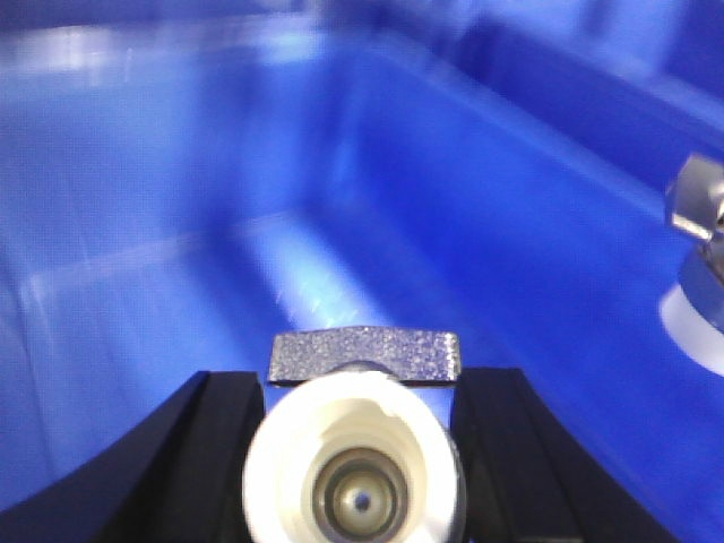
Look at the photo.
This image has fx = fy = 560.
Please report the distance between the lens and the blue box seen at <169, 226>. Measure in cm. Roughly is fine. Approximately 44 cm.
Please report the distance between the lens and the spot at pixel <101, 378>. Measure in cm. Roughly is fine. Approximately 37 cm.
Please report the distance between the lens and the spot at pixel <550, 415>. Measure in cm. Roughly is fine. Approximately 9 cm.
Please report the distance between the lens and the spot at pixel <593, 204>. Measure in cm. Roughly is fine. Approximately 32 cm.
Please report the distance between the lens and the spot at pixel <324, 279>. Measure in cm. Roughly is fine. Approximately 45 cm.
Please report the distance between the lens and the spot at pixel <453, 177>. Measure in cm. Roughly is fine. Approximately 41 cm.
